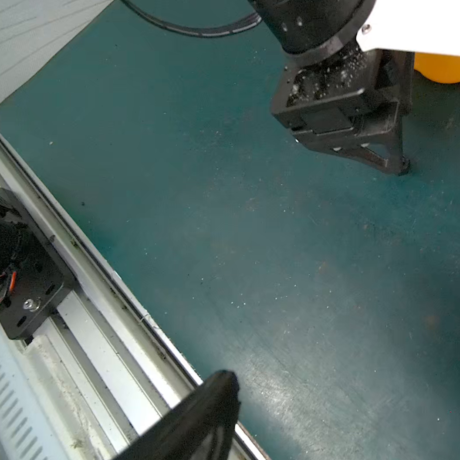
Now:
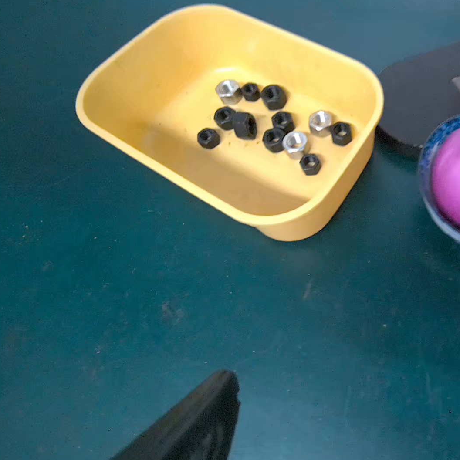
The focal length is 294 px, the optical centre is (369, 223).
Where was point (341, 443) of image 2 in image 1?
[458, 229]
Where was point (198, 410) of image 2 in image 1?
on the gripper
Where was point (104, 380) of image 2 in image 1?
[295, 152]
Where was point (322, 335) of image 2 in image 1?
[455, 156]
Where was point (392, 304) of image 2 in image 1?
out of view
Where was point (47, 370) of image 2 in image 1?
[261, 139]
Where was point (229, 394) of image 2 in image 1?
on the gripper
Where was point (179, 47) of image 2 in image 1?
out of view
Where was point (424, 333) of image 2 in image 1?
out of view
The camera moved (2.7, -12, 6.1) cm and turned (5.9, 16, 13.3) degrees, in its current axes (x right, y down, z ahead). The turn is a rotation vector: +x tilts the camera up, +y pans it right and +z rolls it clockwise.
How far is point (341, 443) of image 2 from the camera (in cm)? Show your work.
Match in image 1: (458, 229)
Lens distortion: small, but non-square pixels can throw off triangulation
Estimated depth: about 20.4 cm
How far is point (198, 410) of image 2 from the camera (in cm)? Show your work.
Match in image 1: it moves with the camera, so can't triangulate
Estimated depth: about 7.8 cm
